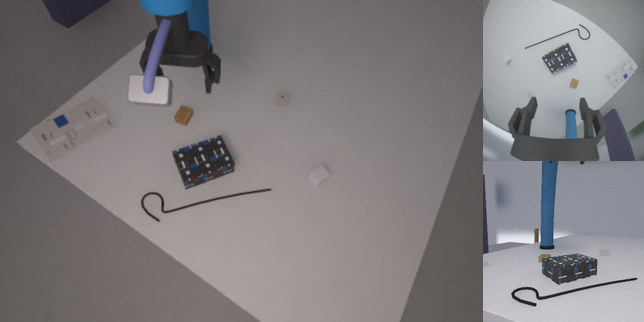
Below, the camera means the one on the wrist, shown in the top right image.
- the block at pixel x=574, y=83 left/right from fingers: 68 mm right
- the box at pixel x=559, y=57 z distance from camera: 394 mm
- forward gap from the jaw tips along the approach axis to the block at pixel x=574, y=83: 313 mm
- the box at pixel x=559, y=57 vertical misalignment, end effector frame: 13 mm up
